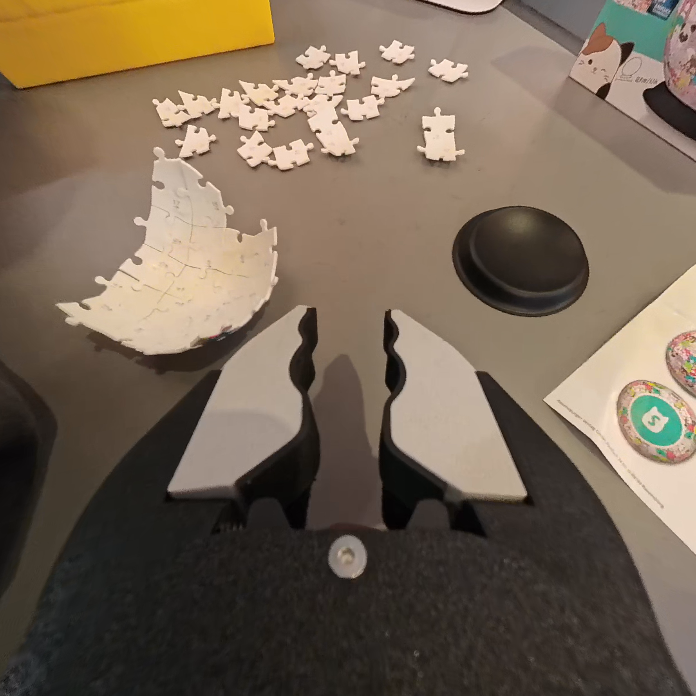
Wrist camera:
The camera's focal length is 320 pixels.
**Question:** depth of pixel (131, 290)
Tell me briefly.
**Answer:** Depth: 20.2 cm.

**Question:** Which sits closer to the camera, pixel (445, 152) or the illustrated instruction sheet seen at (646, 409), in this frame? Answer in a sentence.
**Answer:** The illustrated instruction sheet seen at (646, 409) is nearer the lens.

**Question:** Give me the range from the camera to the grey worktop seen at (362, 214). Answer in a sentence.
**Answer:** It's roughly 24.1 cm from the lens.

**Question:** Report the point-to-point distance between the illustrated instruction sheet seen at (646, 409) and the black domed stand seen at (520, 259). Answer in a sentence.
**Answer:** I get 11.3 cm.

**Question:** From where this photo was taken, how far away is the black domed stand seen at (520, 259)? Answer in a sentence.
**Answer:** It's about 20.6 cm away.

